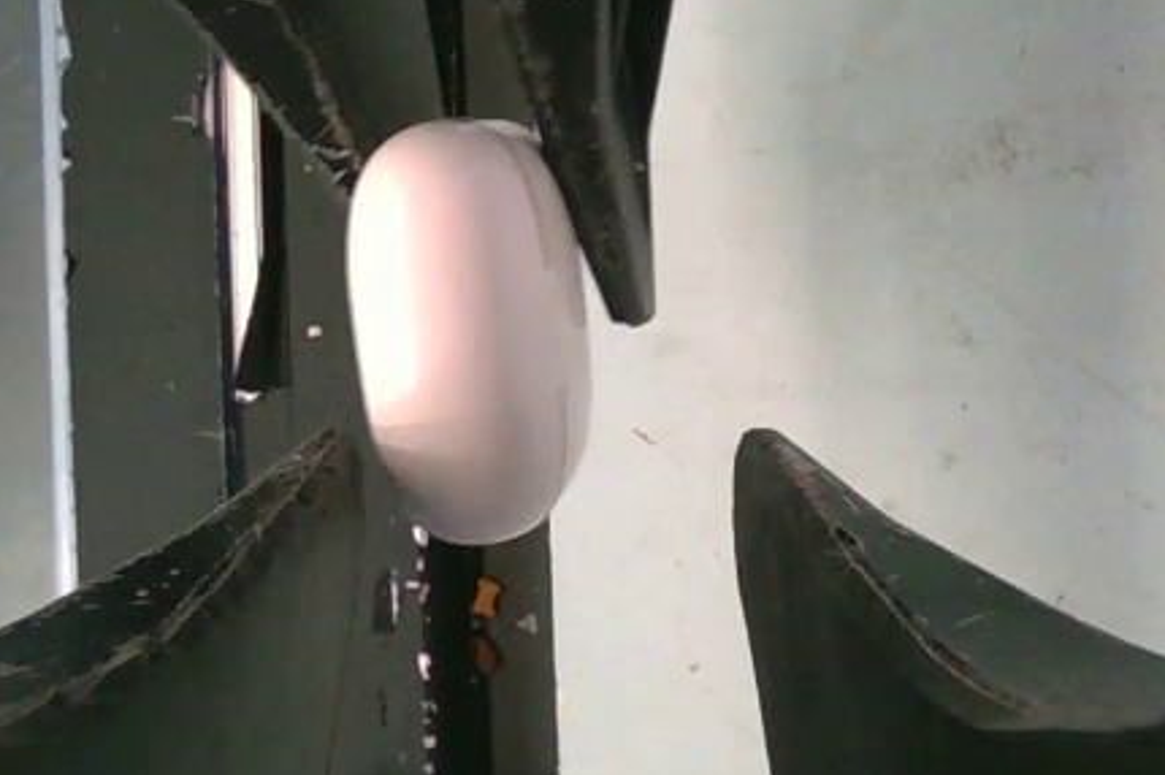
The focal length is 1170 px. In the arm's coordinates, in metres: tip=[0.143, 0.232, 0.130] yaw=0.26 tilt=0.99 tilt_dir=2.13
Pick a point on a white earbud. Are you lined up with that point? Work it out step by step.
White earbud: pixel (464, 247)
Going straight down, the gripper lands at: (543, 456)
Offset right in the picture ~ -0.002 m
Offset up in the picture ~ 0.025 m
Picture right, in the arm's axes = (cos(yaw), sin(yaw)) = (cos(0.26), sin(0.26)) = (0.966, 0.257)
Picture up, in the arm's axes = (-sin(yaw), cos(yaw)) = (-0.257, 0.966)
Move = offset right * picture right + offset up * picture up = -0.002 * (0.966, 0.257) + 0.025 * (-0.257, 0.966) = (-0.008, 0.024) m
Target = tip + move = (0.143, 0.232) + (-0.008, 0.024) = (0.135, 0.256) m
Length of the move = sqrt((-0.008)**2 + 0.024**2) = 0.025 m
Lined up (within 0.02 m)? 0.025 >= 0.02, so no
